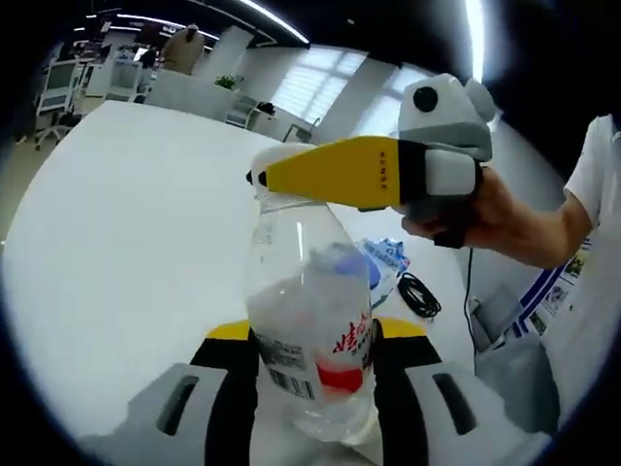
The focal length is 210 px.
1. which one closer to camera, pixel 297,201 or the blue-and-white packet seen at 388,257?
pixel 297,201
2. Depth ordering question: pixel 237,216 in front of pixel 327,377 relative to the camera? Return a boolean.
False
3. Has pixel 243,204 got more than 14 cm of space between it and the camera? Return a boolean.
True
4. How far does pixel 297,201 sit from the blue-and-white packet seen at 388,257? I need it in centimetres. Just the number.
36
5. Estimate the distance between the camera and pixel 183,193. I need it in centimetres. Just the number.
24
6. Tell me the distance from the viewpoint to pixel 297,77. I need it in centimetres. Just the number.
338
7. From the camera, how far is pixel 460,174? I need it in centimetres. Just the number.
8
